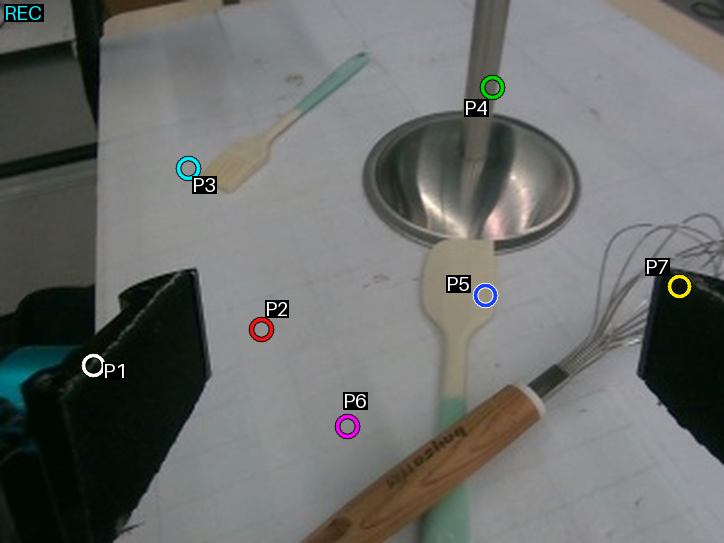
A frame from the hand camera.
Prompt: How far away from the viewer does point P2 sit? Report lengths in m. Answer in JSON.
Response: {"answer_m": 0.270}

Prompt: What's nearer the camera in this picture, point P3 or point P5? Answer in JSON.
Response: {"answer": "point P5"}

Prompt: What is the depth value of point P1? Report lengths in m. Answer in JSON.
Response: {"answer_m": 0.062}

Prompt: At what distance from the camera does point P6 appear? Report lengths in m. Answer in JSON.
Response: {"answer_m": 0.232}

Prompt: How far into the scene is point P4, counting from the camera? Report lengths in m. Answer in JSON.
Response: {"answer_m": 0.282}

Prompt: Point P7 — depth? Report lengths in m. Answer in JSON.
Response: {"answer_m": 0.081}

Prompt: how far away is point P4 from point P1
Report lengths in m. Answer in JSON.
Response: {"answer_m": 0.273}

